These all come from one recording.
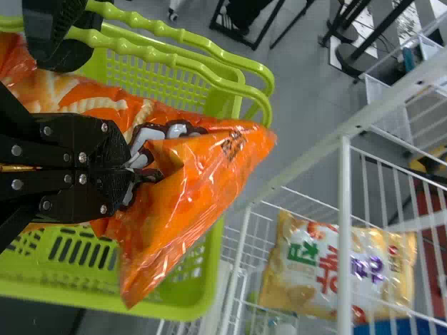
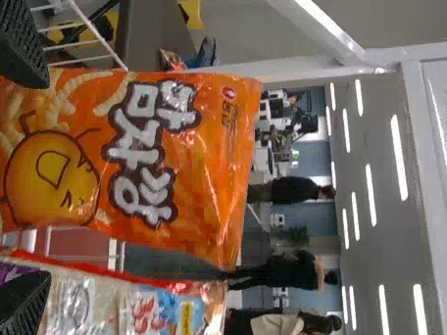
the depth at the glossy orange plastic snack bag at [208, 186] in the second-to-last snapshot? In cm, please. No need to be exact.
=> Maybe 19cm.
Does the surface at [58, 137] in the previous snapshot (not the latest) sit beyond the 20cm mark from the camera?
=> no
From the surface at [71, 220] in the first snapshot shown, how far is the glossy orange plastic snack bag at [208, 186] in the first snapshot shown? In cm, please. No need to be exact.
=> It comes to 9cm.
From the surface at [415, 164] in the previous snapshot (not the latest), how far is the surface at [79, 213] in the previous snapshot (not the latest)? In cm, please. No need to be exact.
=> Around 219cm, point to point.
